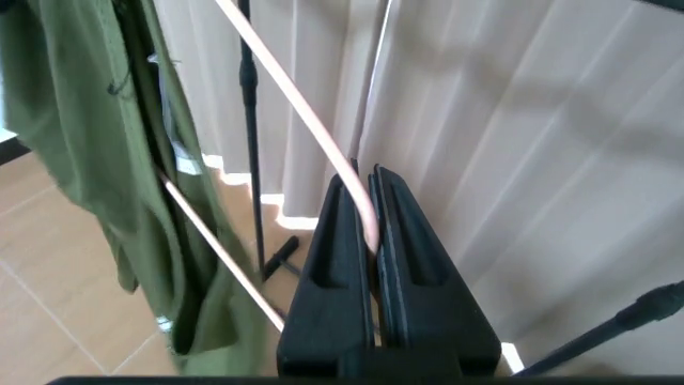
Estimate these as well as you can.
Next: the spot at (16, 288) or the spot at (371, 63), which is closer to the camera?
The spot at (371, 63).
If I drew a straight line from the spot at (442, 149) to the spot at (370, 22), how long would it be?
31.1 centimetres.
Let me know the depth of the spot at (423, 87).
71.8 centimetres.
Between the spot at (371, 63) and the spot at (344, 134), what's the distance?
21.5 centimetres.
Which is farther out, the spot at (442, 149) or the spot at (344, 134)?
The spot at (344, 134).
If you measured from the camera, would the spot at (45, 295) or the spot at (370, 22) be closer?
The spot at (370, 22).
